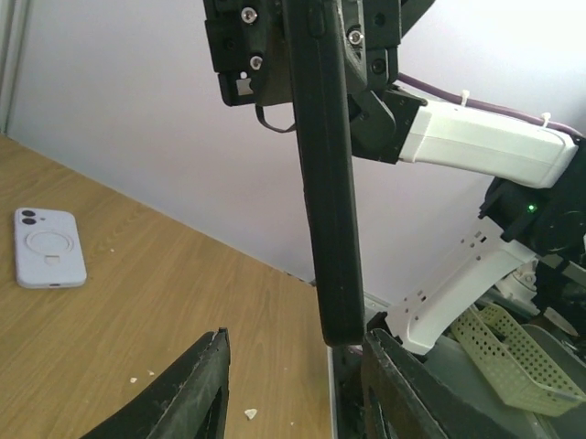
1. What depth would a depth sensor at the camera report for point 258,127? No need to be exact. Answer in a sentence.
It's about 27 inches away.
2. Pick the farther one: point 92,54 or point 226,240. Answer in a sentence.
Point 226,240, it's more distant.
3. What distance separates point 567,22 from point 240,133? No need to be exact. Tell me briefly.
Approximately 23 inches.
4. For this image, determine the depth of point 211,266. No need to be exact. Answer in a sentence.
It's about 26 inches away.
5. Point 240,133 — depth? No need to be exact. Tell me briefly.
Depth: 27 inches.
6. camera to point 567,22 distance pls
No need to be exact. Tell me briefly.
Estimated at 23 inches.
7. what depth is point 87,16 at
No need to be exact. Tell me briefly.
24 inches.
